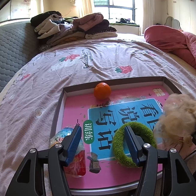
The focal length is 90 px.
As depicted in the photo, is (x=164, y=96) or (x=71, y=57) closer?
(x=164, y=96)

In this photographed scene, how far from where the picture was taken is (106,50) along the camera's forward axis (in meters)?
0.481

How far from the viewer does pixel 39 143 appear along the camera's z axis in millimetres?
148

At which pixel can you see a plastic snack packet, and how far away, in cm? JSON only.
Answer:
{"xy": [79, 164], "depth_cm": 9.8}

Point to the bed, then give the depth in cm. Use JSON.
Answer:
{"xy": [90, 63], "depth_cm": 36.6}

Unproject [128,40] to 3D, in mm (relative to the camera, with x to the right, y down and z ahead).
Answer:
(273, -548, 723)

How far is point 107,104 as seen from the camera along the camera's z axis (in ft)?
0.691

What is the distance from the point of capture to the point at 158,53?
43.7 cm

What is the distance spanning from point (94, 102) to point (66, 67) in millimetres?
237

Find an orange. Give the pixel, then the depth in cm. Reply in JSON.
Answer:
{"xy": [102, 90], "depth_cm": 20.2}

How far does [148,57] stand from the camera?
15.59 inches

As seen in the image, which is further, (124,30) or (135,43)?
(124,30)

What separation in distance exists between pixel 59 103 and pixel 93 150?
124mm

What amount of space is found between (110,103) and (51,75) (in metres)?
0.270

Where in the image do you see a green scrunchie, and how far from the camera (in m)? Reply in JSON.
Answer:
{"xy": [119, 144], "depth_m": 0.123}

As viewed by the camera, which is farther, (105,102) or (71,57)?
(71,57)

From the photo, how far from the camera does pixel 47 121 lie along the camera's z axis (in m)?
0.189

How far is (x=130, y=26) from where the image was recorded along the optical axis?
200.3 cm

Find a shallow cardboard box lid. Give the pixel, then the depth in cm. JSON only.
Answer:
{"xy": [60, 105], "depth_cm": 19.8}

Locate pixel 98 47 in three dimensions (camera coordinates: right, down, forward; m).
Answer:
(0.000, -0.328, 0.536)

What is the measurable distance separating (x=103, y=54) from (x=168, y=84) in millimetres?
332

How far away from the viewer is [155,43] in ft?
1.845
